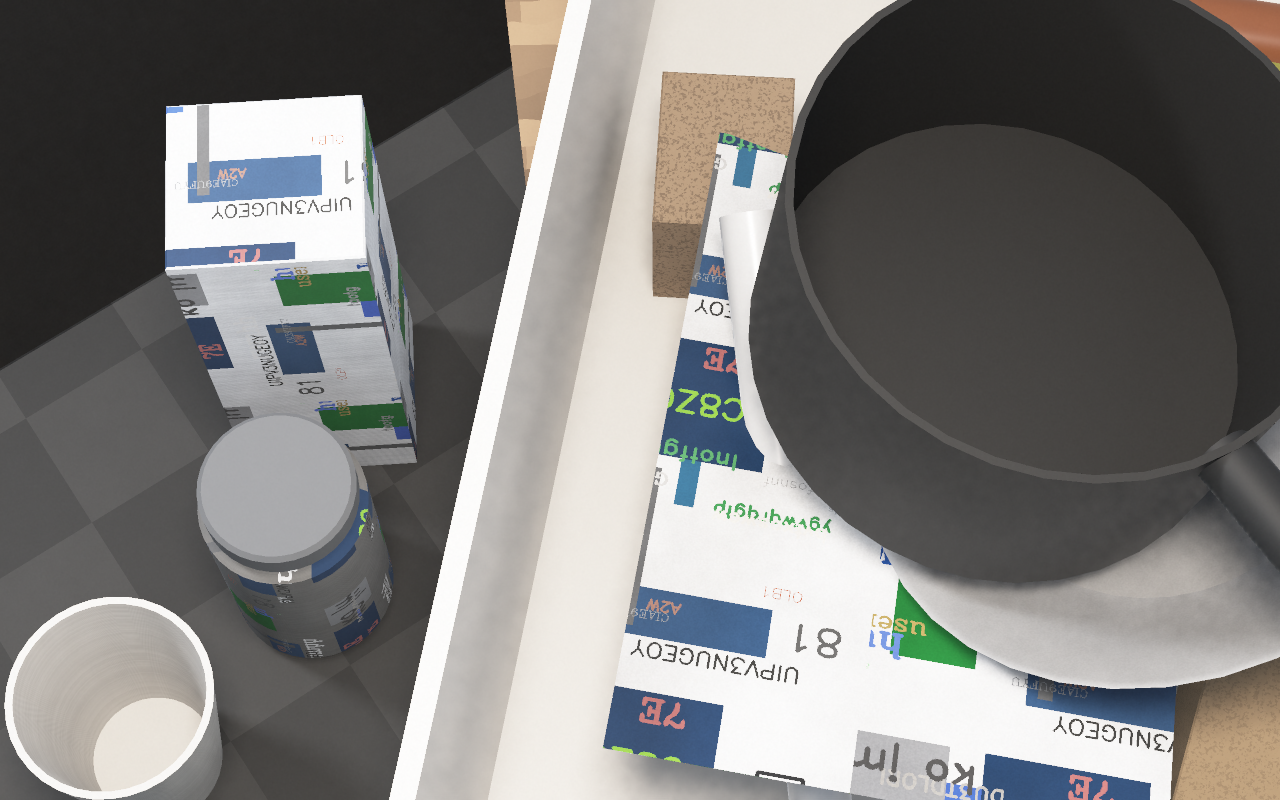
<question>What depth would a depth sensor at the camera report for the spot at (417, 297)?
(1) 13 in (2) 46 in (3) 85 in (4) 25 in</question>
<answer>2</answer>
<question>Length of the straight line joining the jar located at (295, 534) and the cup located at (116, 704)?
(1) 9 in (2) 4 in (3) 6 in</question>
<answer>3</answer>
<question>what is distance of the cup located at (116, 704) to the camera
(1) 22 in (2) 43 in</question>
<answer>2</answer>
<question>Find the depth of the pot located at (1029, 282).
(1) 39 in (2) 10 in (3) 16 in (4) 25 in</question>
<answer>1</answer>
